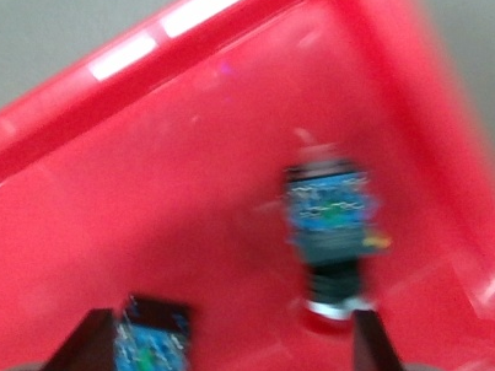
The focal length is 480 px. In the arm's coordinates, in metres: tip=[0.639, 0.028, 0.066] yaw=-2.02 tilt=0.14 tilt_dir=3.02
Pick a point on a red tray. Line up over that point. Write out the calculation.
Red tray: pixel (130, 177)
Where the gripper would land: (236, 243)
Gap right in the picture ≈ -0.048 m
Gap up in the picture ≈ 0.035 m
Picture right, in the arm's axes = (cos(yaw), sin(yaw)) = (cos(-2.02), sin(-2.02)) = (-0.434, -0.901)
Picture up, in the arm's axes = (-sin(yaw), cos(yaw)) = (0.901, -0.434)
Move = gap right × picture right + gap up × picture up = -0.048 × (-0.434, -0.901) + 0.035 × (0.901, -0.434) = (0.052, 0.028) m
Target = tip + move = (0.639, 0.028) + (0.052, 0.028) = (0.691, 0.056) m
Distance to move = √(0.052² + 0.028²) = 0.059 m
Lined up before the move (within 0.02 m)? 0.059 ≥ 0.02, so no
